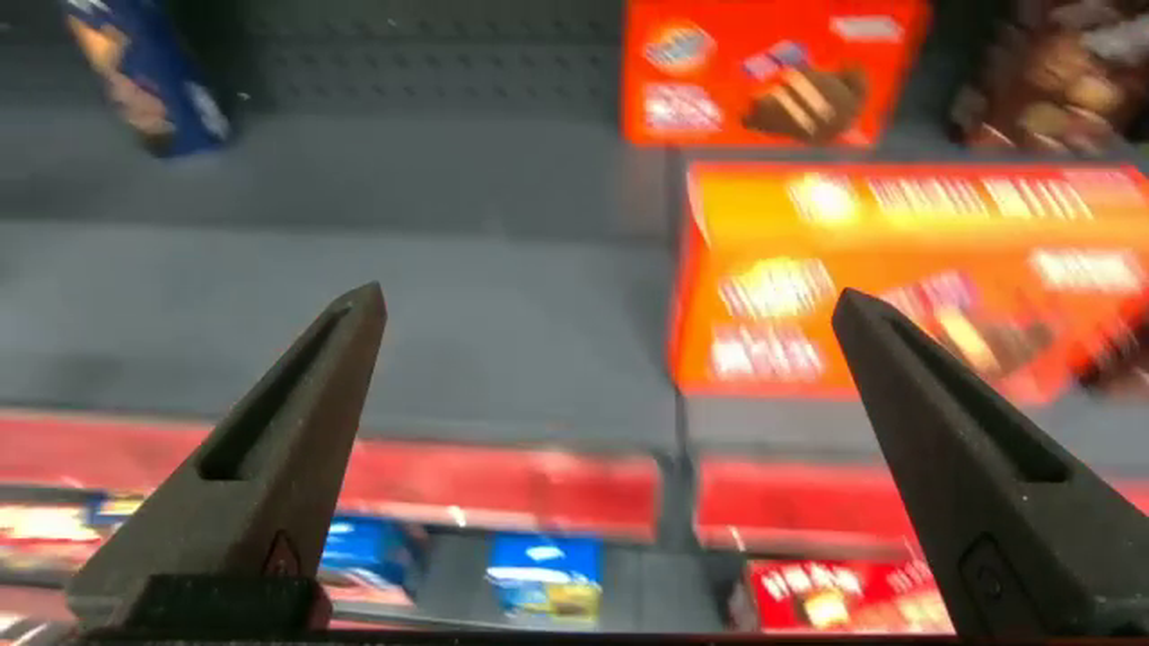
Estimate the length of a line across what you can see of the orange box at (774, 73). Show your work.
Real span ≈ 18.6 cm
Endpoints: (623, 73), (905, 73)
Span in the image = 905 − 623 = 282 px
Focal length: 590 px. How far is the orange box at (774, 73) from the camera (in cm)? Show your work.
Distance = focal length × real span / span in the image = 590 × 18.6 / 282 = 38.9 cm
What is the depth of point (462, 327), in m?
0.325
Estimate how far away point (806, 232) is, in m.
0.214
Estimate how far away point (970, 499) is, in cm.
8.1
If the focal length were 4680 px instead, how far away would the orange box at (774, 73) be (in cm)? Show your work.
Distance = focal length × real span / span in the image = 4680 × 18.6 / 282 = 308.7 cm
